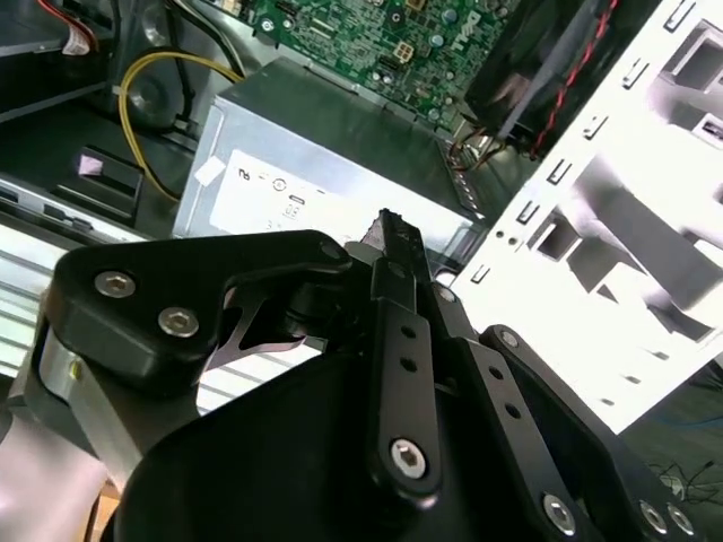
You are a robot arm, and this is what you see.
Next, the distance between the surface at column 436, row 337 and the surface at column 698, row 363. Round it.
Approximately 50 cm
Next, the distance between the surface at column 331, row 519 and the surface at column 381, row 470. Round it.
Approximately 1 cm
Next, the distance between the surface at column 403, row 23 and the surface at column 366, row 208. Round it.
Approximately 16 cm
Can you tell how far the surface at column 698, row 363 is from the camera? Round it.
Approximately 47 cm
I want to know how far the surface at column 366, row 208 is from the camera. Round it.
Approximately 22 cm
From where the camera is, is the surface at column 584, row 158 the more distant one compared to the surface at column 436, row 337?
Yes
